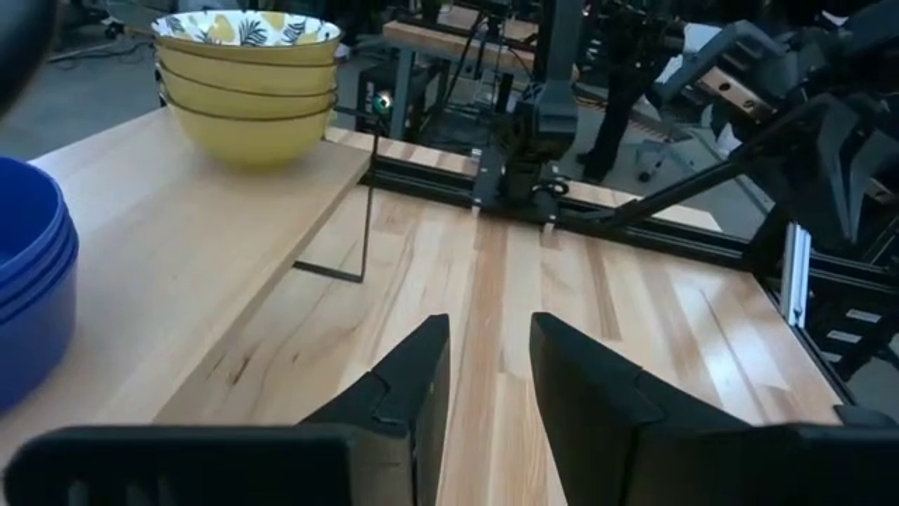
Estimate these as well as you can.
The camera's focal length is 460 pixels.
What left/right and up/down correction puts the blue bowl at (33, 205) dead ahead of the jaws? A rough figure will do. Left 8 inches, up 0 inches
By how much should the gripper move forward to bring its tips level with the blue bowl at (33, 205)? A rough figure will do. Approx. 4 inches
